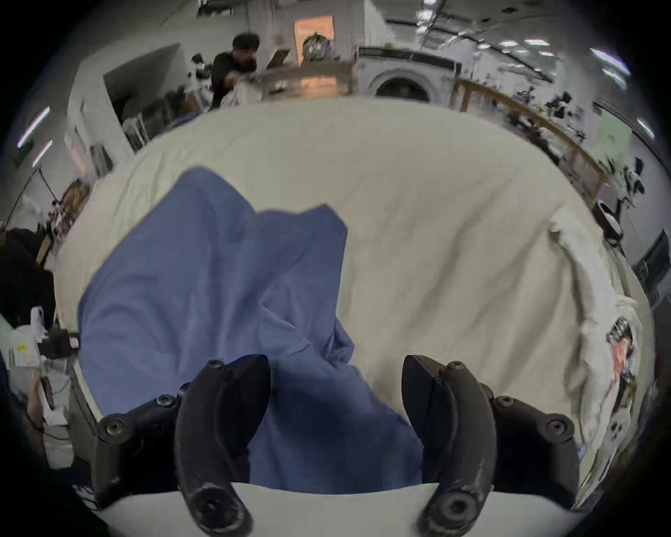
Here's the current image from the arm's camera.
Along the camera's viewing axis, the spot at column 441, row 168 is 254 millimeters out.
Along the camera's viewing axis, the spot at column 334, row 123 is 368 millimeters out.
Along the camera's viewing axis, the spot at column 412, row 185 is 230 millimeters out.
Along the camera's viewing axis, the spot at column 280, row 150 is 303 millimeters out.
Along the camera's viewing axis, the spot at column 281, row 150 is 305 millimeters out.
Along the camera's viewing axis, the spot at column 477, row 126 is 429 millimeters out.
